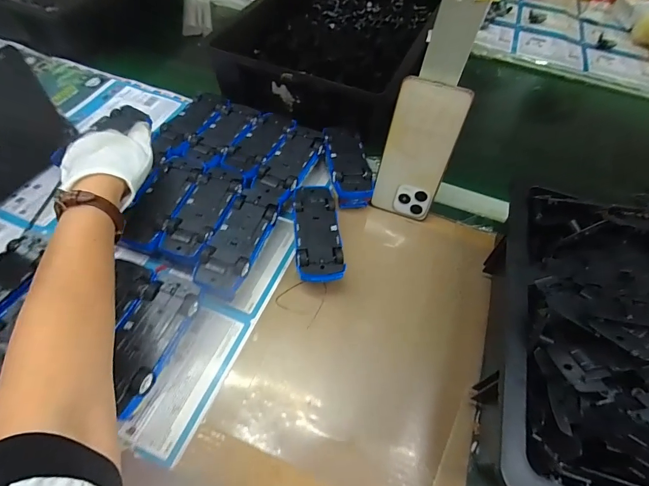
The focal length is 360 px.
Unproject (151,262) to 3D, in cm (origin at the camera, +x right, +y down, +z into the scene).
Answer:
(-20.0, 2.2, 41.3)

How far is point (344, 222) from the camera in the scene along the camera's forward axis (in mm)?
460

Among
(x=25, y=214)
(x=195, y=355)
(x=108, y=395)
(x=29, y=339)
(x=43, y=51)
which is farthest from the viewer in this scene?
(x=43, y=51)

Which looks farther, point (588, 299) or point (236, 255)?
point (236, 255)

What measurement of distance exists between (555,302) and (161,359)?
0.344 metres

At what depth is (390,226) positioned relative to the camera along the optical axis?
46.3 centimetres

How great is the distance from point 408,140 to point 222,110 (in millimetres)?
278

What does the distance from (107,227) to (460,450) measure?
0.374 metres

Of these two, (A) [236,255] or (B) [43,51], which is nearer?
(A) [236,255]

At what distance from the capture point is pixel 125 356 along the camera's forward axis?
314mm

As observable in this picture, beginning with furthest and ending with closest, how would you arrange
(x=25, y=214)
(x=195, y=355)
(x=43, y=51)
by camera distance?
(x=43, y=51) → (x=25, y=214) → (x=195, y=355)

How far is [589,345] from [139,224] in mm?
436

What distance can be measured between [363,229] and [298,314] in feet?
0.459

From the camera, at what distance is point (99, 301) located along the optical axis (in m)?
0.278

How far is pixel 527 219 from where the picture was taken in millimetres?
362

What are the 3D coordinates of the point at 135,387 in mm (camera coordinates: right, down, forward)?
(-159, 121, 300)

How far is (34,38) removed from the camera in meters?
0.649

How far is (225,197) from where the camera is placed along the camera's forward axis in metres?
0.422

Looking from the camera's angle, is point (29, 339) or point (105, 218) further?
point (105, 218)

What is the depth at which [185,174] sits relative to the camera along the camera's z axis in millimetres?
440

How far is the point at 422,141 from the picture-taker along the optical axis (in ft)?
1.348

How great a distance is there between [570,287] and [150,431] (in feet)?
1.255

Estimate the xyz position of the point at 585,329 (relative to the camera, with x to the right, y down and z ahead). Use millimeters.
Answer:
(192, 64, 263)
